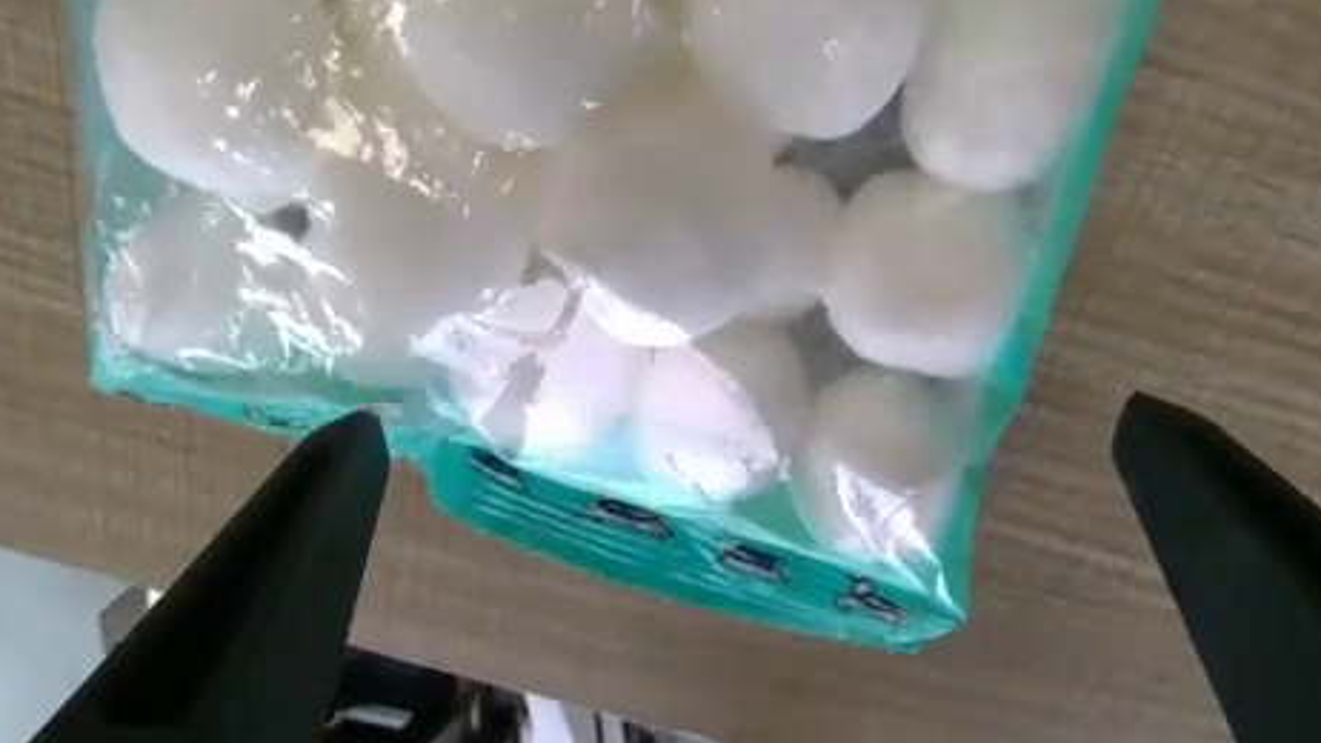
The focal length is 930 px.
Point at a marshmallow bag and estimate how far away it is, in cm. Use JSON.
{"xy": [630, 221], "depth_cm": 10.2}
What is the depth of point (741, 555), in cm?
14.3
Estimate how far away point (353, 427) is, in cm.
11.6
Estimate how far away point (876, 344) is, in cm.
11.8
